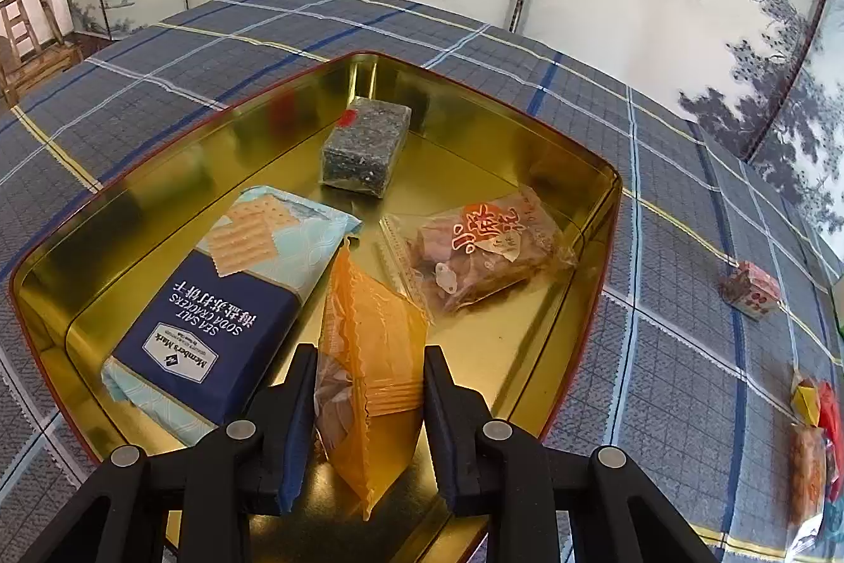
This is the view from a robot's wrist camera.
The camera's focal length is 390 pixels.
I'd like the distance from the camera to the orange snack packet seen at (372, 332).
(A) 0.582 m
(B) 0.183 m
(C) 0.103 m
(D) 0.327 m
(C) 0.103 m
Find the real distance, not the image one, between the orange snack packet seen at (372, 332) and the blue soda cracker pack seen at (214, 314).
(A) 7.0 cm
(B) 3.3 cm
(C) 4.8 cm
(A) 7.0 cm
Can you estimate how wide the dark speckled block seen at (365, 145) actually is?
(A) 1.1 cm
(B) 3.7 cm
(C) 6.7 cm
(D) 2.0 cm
(B) 3.7 cm
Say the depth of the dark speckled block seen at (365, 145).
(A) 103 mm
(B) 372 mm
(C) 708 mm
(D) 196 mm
(D) 196 mm
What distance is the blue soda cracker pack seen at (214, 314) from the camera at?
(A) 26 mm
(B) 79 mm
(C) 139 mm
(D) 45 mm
(C) 139 mm
